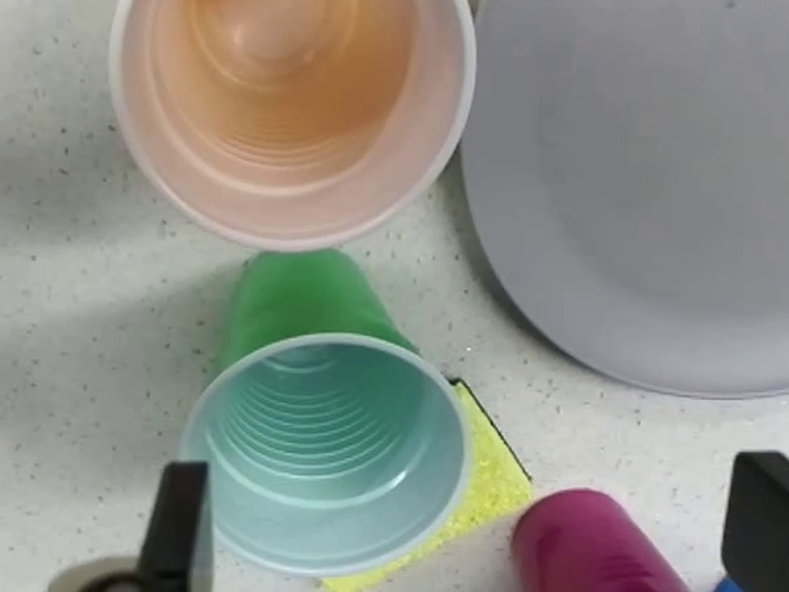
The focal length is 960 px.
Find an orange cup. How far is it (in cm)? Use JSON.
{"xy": [295, 25], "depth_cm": 34.6}
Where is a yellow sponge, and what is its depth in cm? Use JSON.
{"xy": [499, 482], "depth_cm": 43.0}
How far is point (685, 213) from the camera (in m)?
0.389
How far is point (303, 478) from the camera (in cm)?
35.5
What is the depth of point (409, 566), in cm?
47.8
